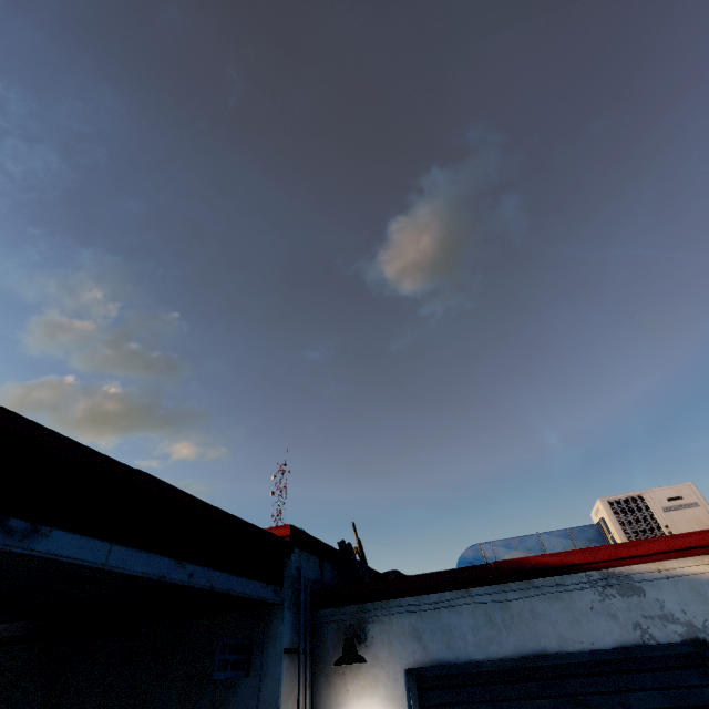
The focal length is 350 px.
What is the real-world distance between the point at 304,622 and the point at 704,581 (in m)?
5.32

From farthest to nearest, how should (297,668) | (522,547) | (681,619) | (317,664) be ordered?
(522,547), (317,664), (297,668), (681,619)

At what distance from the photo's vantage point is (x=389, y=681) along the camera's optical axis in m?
4.82

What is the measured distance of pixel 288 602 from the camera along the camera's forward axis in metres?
5.14

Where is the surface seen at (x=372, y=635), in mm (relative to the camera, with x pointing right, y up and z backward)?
(268, -4119, -5199)

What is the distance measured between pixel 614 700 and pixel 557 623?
2.73ft

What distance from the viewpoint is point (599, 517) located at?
625 centimetres

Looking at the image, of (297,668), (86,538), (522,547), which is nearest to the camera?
(86,538)

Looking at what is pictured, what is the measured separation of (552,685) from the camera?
14.4ft

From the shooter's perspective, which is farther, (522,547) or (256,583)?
(522,547)

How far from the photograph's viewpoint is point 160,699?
15.9ft

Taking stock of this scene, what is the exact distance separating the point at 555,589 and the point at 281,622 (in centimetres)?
376

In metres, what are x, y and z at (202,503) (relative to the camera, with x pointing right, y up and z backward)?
(-1.71, -1.67, -3.98)

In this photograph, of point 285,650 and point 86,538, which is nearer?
point 86,538

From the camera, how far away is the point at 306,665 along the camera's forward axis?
493cm

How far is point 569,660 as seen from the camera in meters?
4.43

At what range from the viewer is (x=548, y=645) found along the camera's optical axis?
14.8 feet

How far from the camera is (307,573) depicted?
587 cm

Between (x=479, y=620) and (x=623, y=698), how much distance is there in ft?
5.38

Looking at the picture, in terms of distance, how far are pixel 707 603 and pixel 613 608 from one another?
1.01m

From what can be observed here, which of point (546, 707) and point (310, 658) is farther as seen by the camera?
point (310, 658)

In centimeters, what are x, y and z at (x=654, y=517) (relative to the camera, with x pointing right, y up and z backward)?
(476, -260, -564)

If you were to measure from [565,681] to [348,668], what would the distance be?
2813 mm
